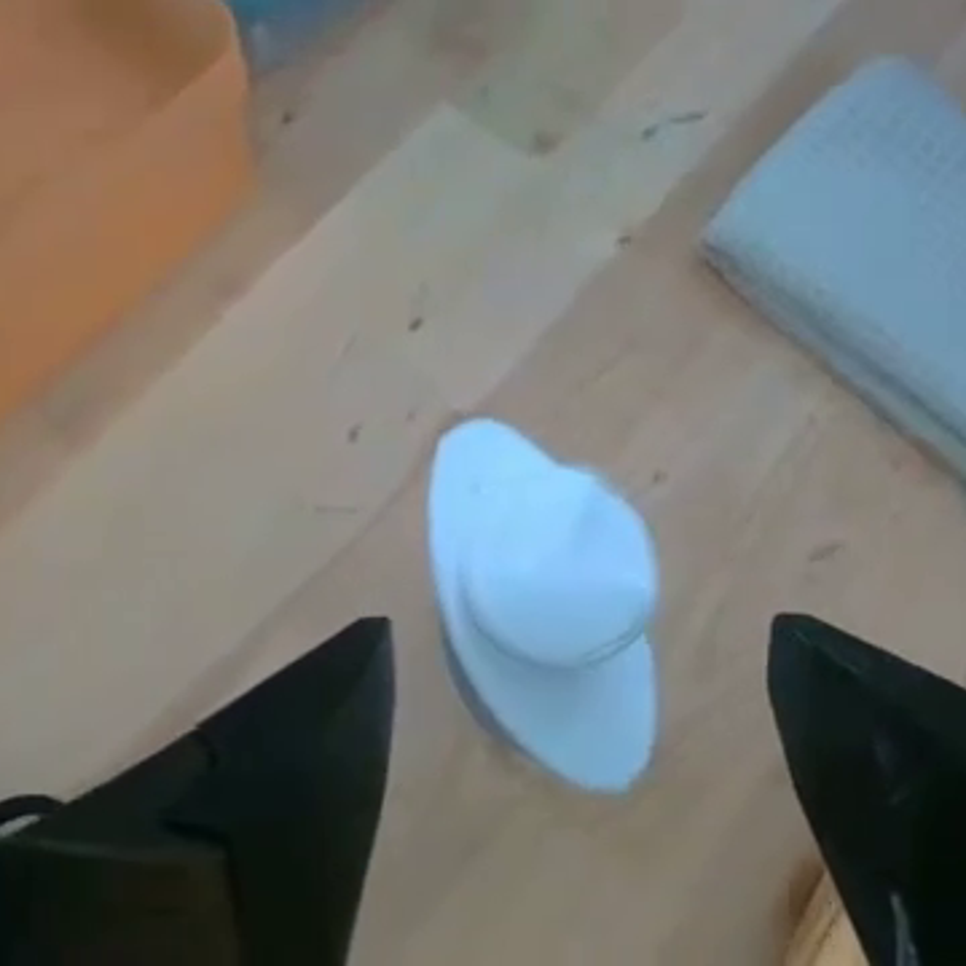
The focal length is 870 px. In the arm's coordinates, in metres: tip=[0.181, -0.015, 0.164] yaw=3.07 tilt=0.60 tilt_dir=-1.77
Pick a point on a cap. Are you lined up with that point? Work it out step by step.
Cap: at (546, 578)
Spot straight below the gripper: (569, 646)
Offset right in the picture ≈ -0.003 m
Offset up in the picture ≈ 0.009 m
Picture right, in the arm's axes = (cos(yaw), sin(yaw)) = (cos(3.07), sin(3.07)) = (-0.997, 0.072)
Picture up, in the arm's axes = (-sin(yaw), cos(yaw)) = (-0.072, -0.997)
Move = offset right * picture right + offset up * picture up = -0.003 * (-0.997, 0.072) + 0.009 * (-0.072, -0.997) = (0.002, -0.009) m
Goal = tip + move = (0.181, -0.015) + (0.002, -0.009) = (0.183, -0.024) m
Distance to move = sqrt(0.002^2 + (-0.009)^2) = 0.009 m
Lined up (within 0.02 m)? 0.009 < 0.02, so yes
